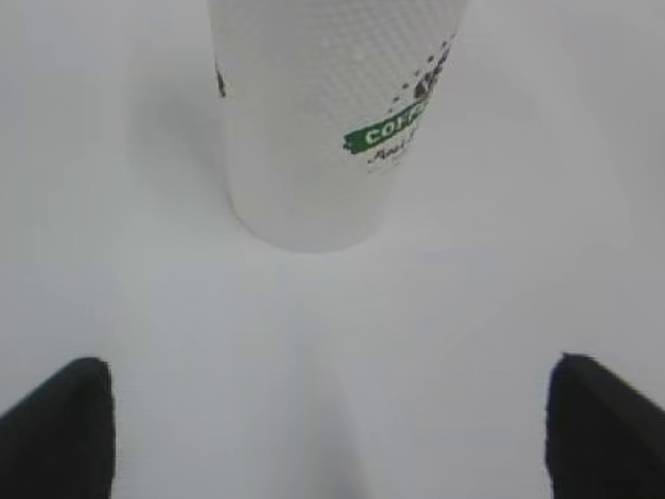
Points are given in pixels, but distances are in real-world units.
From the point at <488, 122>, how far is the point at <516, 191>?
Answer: roughly 4.2 cm
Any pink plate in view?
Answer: nope
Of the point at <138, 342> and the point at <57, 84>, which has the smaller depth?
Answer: the point at <138, 342>
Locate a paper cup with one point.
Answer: <342, 74>
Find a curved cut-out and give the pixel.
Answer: no curved cut-out visible
